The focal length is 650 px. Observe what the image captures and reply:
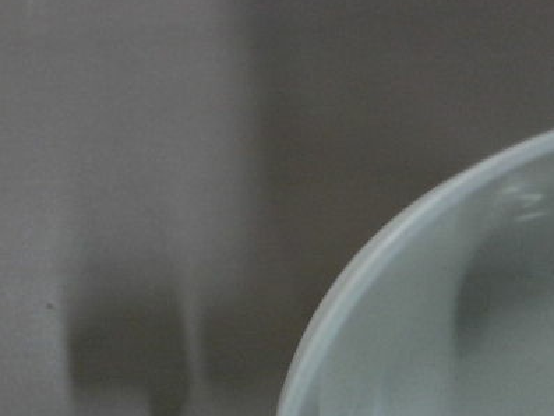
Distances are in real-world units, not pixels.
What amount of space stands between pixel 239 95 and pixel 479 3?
0.071m

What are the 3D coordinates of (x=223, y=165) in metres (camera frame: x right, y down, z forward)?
(-0.015, -0.012, 0.179)

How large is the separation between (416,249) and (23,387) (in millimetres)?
117

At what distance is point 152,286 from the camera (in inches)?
7.06

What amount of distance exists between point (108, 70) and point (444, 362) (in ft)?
0.406

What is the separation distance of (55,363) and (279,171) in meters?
0.083

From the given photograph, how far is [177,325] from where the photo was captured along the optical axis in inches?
7.12

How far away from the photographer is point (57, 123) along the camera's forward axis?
17.3 cm

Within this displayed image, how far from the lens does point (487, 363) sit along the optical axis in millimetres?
186

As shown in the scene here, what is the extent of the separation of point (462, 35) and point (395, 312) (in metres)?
0.079

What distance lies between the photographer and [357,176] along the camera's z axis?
183 millimetres

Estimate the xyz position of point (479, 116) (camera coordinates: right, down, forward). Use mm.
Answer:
(57, -26, 187)

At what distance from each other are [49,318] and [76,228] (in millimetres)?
27

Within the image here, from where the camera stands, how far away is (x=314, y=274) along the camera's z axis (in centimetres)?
18.4

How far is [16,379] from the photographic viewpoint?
0.580 ft

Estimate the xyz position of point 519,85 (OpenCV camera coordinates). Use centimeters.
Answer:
(6.8, -3.4, 18.7)

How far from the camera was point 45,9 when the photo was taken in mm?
171

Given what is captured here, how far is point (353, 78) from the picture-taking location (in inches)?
7.14
